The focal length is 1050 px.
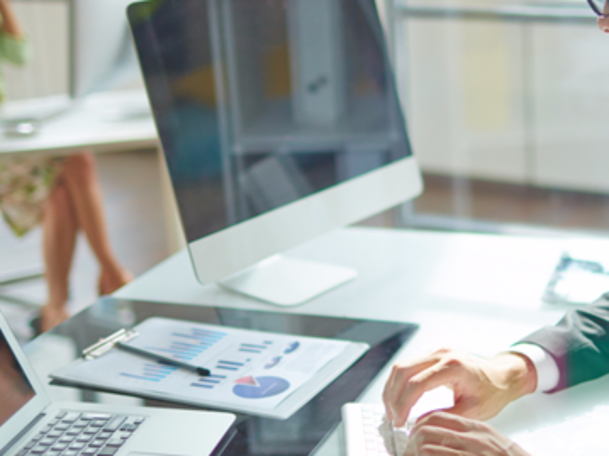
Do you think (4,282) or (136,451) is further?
(4,282)

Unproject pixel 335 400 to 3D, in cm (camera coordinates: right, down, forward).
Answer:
(3, 19, 117)

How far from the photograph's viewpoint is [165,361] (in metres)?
1.28

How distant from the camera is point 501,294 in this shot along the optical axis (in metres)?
1.45

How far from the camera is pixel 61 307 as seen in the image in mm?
3130

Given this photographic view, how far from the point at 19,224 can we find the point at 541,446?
2.34m

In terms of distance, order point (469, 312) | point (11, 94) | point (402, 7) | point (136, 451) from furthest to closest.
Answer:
1. point (402, 7)
2. point (11, 94)
3. point (469, 312)
4. point (136, 451)

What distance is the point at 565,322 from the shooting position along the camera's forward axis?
3.97ft

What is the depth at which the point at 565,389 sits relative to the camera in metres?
1.17

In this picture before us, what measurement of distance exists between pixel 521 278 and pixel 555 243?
0.59ft

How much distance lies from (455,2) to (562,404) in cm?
295

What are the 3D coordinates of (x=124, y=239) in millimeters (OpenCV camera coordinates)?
(-637, 41, 3802)

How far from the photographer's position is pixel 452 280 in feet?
4.95

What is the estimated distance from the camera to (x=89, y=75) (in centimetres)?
256

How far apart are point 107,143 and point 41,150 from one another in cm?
15

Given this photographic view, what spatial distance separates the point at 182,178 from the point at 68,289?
6.41ft

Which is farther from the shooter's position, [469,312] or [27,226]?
[27,226]

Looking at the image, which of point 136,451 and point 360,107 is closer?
point 136,451

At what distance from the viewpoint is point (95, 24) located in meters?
2.48

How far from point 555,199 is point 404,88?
73 centimetres

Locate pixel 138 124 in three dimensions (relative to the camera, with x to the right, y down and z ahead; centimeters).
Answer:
(-42, -27, 272)

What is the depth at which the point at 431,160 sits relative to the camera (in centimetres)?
419

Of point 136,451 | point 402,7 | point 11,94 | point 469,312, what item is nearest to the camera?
point 136,451
